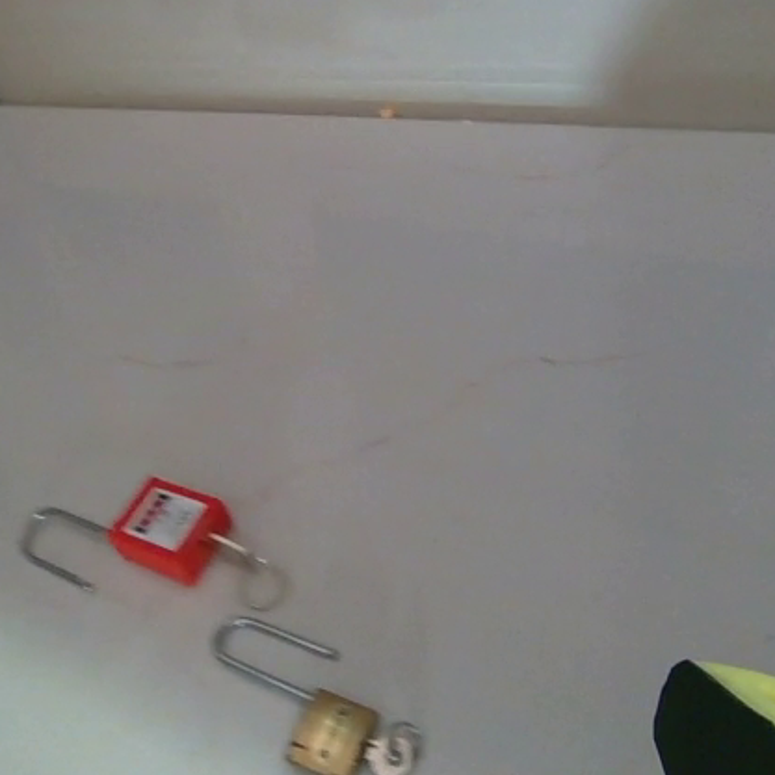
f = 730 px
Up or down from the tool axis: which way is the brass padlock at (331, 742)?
Down.
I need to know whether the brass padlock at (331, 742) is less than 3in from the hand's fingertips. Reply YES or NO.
NO
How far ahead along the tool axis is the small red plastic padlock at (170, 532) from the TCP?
Approximately 20.9cm.
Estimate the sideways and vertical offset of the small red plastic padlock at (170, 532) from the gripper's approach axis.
5.7cm to the left, then 11.5cm down.
